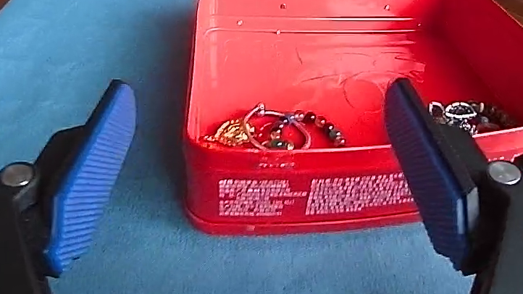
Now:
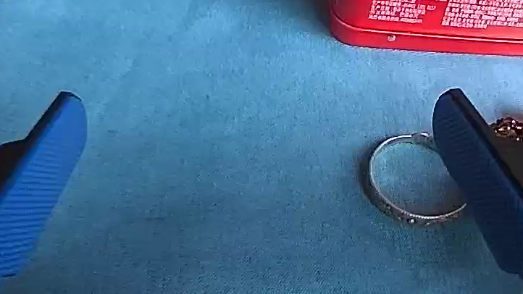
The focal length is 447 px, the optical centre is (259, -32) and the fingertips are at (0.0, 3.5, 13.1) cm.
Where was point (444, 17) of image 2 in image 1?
[306, 208]
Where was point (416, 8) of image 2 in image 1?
[271, 204]
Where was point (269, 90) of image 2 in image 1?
out of view
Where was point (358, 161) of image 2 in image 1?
out of view
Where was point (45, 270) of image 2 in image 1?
out of view
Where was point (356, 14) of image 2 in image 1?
[206, 210]
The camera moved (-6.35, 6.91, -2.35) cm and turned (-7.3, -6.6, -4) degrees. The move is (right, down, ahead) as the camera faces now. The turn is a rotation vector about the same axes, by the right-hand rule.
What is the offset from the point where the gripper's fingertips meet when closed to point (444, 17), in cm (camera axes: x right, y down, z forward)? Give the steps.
Same point in image 1: (306, 208)
Lens distortion: too large to triangulate
Estimated depth ≈ 23.3 cm
Right of the camera ≈ 10.3 cm
Down from the camera ≈ 2.7 cm
From the fingertips = (right, down, depth) − fingertips = (10.3, 2.7, 23.3) − (0.0, 3.5, 13.1) = (10.3, -0.8, 10.2) cm
Is that point where the fingertips would close? no
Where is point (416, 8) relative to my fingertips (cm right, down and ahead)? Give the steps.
Same point in image 1: (271, 204)
Lens distortion: too large to triangulate
Estimated depth ≈ 23.2 cm
Right of the camera ≈ 8.5 cm
Down from the camera ≈ 2.2 cm
From the fingertips = (right, down, depth) − fingertips = (8.5, 2.2, 23.2) − (0.0, 3.5, 13.1) = (8.5, -1.3, 10.1) cm
Is that point where the fingertips would close? no
